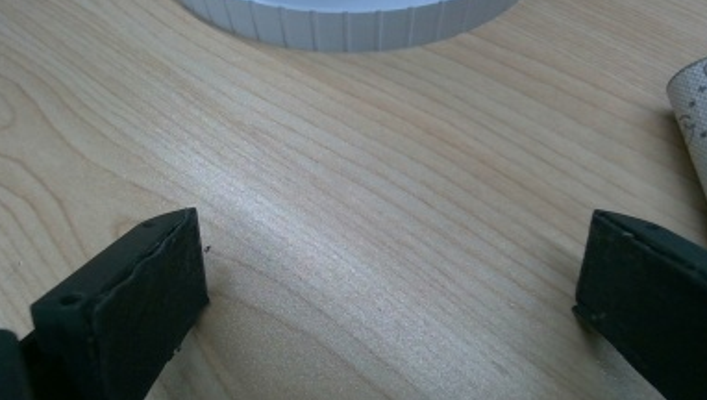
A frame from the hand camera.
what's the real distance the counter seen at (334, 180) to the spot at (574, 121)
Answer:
75mm
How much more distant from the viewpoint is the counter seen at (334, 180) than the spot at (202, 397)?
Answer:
Something like 25mm.
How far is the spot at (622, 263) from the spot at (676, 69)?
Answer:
About 98mm apart.
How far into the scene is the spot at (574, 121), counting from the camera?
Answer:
About 120mm.
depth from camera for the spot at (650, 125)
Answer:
Close to 119mm.
